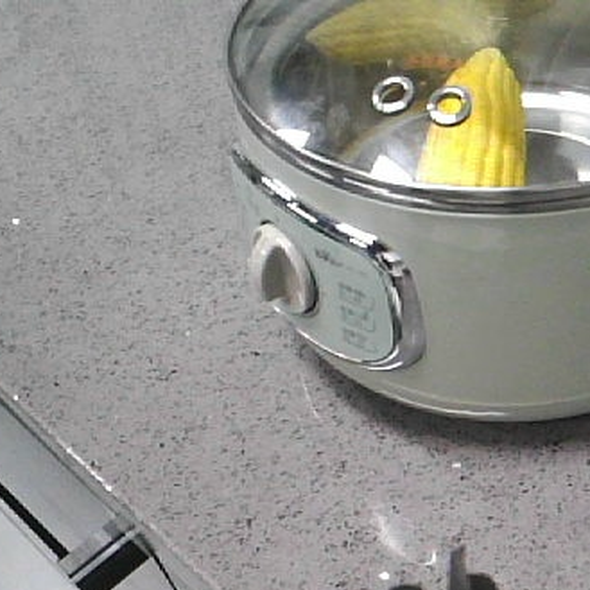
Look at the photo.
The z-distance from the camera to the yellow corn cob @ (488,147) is 16 inches.
